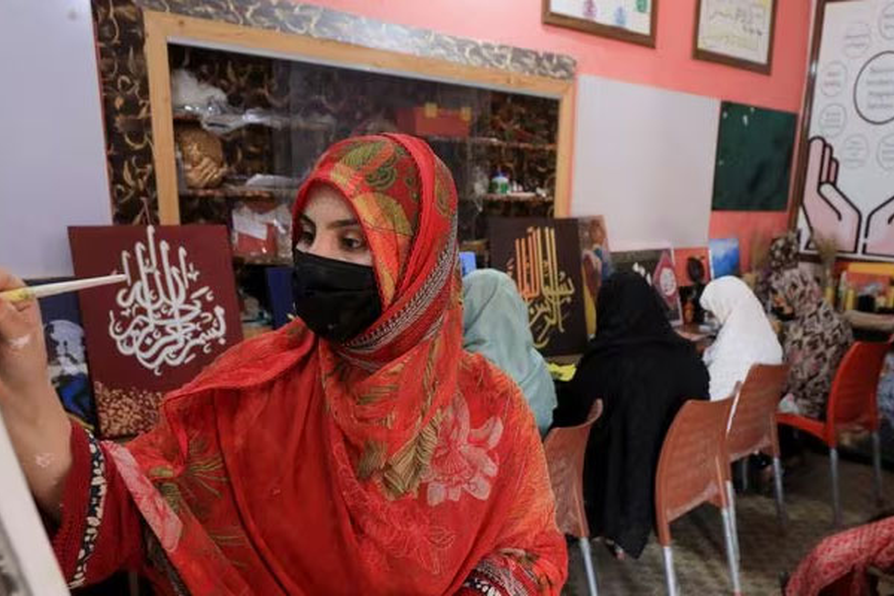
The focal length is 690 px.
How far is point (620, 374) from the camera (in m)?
1.828
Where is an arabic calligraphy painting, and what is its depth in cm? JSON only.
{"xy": [152, 315], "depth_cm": 168.6}
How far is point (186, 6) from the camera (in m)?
1.639
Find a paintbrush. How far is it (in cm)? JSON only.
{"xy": [42, 291], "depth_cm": 59.2}
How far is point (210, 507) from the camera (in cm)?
92.0
